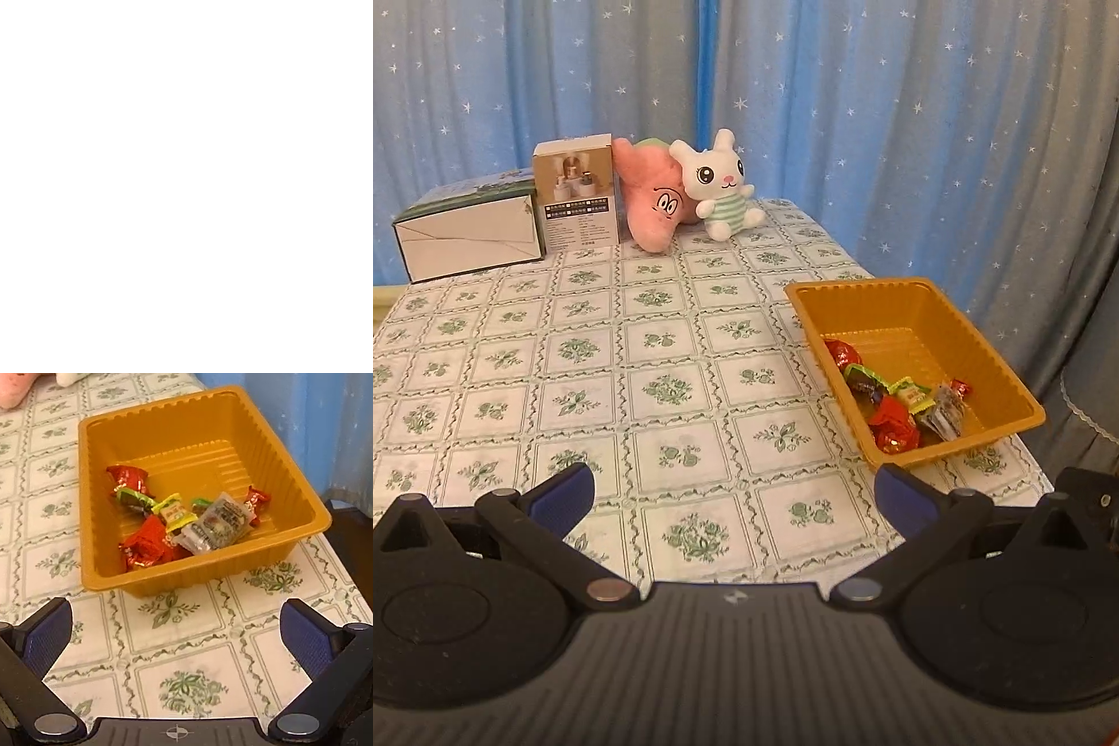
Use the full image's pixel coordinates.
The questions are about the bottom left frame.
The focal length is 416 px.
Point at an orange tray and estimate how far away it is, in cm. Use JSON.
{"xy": [289, 478], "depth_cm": 38.8}
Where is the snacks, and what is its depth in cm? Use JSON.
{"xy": [186, 519], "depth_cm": 39.2}
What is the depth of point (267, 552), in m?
0.360
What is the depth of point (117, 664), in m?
0.338
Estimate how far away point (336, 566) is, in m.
0.375
